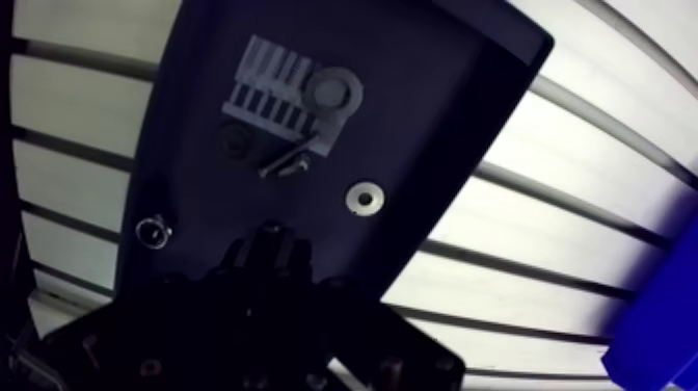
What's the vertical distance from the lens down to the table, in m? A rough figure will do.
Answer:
0.17 meters
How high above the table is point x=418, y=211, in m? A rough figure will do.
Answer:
0.02 meters
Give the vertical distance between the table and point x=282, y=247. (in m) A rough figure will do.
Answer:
0.04 meters
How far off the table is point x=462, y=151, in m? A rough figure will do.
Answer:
0.02 meters
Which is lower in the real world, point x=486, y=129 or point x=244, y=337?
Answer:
point x=486, y=129
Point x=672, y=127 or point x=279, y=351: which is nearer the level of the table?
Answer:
point x=672, y=127
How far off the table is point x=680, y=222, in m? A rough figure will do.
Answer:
0.00 meters
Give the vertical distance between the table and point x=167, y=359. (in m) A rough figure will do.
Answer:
0.11 meters
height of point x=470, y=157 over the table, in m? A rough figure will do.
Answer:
0.03 meters
